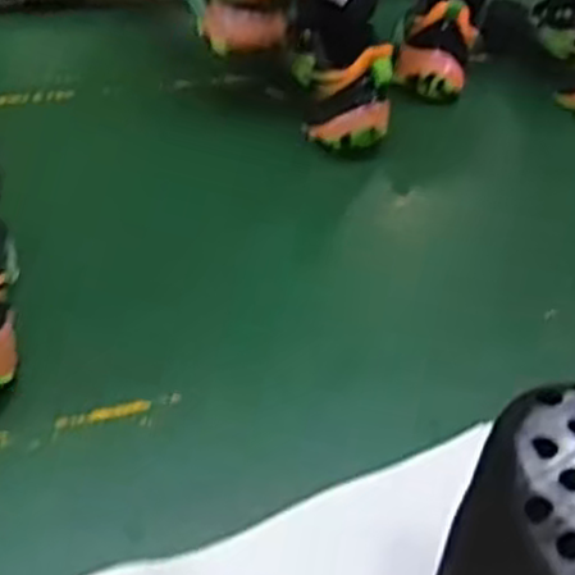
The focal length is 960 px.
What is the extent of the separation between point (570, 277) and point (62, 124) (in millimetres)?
491

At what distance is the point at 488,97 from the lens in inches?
44.12

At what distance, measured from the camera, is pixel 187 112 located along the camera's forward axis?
0.98 m

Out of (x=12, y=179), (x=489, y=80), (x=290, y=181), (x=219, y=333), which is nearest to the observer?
(x=219, y=333)

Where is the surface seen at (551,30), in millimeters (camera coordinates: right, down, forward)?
(298, -293, 1108)

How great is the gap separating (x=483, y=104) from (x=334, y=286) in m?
0.41

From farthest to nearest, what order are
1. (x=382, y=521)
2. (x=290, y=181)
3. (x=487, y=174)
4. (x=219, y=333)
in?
1. (x=487, y=174)
2. (x=290, y=181)
3. (x=219, y=333)
4. (x=382, y=521)

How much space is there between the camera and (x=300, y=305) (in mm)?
779

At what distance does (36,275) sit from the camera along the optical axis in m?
0.73

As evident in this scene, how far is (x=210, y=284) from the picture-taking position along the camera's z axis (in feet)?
2.57

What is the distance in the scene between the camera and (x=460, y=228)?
897mm

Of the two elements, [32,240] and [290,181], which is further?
[290,181]

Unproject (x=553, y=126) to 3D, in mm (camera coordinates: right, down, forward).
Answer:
(300, -184, 1111)

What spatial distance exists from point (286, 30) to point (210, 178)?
18.0 cm

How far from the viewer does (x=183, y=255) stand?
0.81 meters

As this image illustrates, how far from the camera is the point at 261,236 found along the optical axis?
0.85m

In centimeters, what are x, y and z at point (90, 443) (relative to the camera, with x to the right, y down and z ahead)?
(-13.1, 10.4, 63.5)

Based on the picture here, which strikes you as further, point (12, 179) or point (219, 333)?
point (12, 179)

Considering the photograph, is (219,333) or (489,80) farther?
(489,80)

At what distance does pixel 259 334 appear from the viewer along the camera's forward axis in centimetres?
74.5

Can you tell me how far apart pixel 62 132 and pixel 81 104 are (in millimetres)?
59

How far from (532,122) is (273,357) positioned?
0.53 meters

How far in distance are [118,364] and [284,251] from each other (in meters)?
0.21
